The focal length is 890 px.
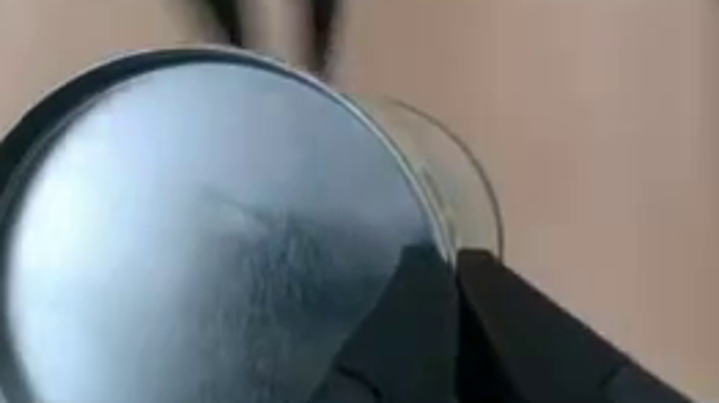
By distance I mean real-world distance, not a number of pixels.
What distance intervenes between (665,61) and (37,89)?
0.32m

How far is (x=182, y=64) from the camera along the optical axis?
0.391 feet

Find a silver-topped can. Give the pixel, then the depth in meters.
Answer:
(193,272), 0.119 meters

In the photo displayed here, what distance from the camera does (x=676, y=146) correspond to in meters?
0.41

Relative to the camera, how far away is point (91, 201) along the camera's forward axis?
122 mm

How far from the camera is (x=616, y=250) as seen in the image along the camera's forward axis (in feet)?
1.31

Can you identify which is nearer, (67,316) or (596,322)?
(67,316)

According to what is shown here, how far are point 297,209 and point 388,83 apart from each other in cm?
33.0

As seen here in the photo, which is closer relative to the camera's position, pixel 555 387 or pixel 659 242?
pixel 555 387

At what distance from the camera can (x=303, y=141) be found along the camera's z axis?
0.12m

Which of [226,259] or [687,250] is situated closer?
[226,259]

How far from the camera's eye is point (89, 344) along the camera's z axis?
0.12 metres

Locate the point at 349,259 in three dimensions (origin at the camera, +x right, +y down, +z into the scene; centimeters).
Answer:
(-0.1, 0.7, 11.4)

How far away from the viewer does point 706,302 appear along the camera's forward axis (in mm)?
388

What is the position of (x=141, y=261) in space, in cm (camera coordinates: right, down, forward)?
(-2.9, 0.8, 12.0)

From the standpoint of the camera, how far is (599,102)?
0.43 m
